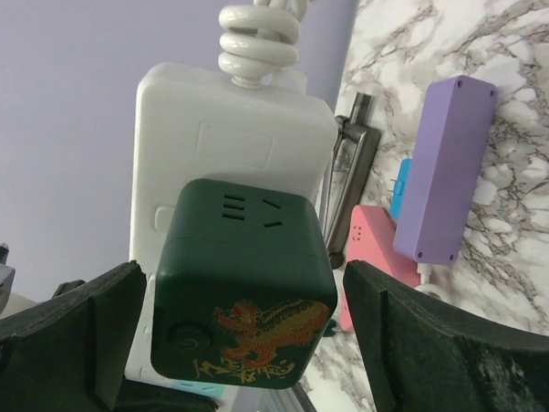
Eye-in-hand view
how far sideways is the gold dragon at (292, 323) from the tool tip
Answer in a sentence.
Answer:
Compared with the fingertips, the gold dragon at (292, 323) sits off to the side by 1.6 centimetres to the right.
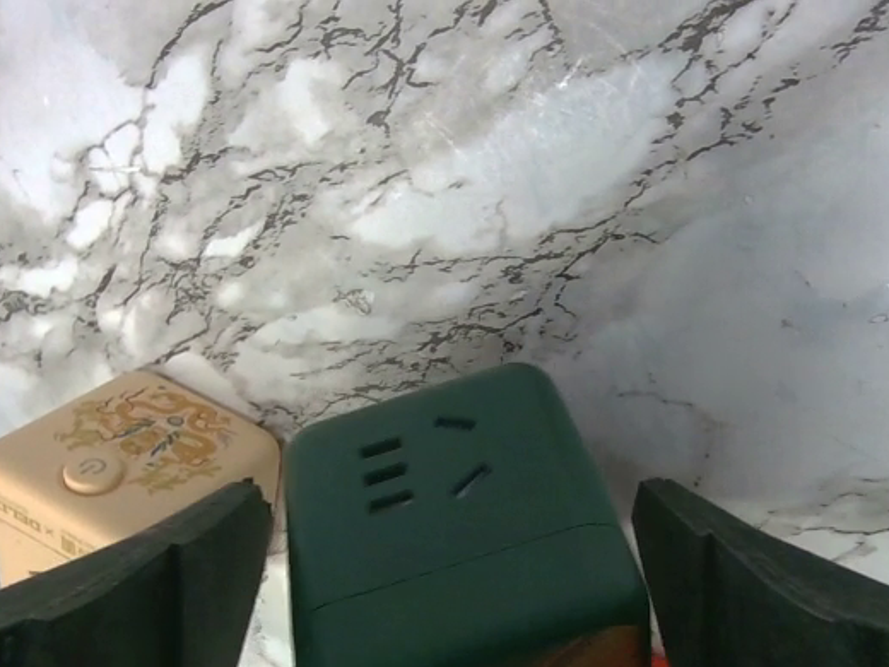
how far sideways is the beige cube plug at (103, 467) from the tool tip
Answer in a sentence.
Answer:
Compared with the fingertips, the beige cube plug at (103, 467) sits off to the side by 8.7 centimetres to the left.
